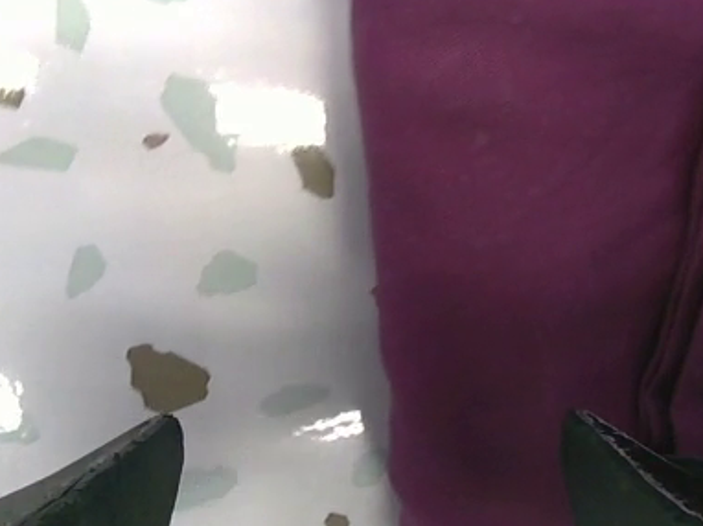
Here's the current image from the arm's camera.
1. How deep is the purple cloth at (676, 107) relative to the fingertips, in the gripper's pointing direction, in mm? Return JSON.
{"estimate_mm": 60}
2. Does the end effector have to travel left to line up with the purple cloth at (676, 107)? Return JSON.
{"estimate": false}
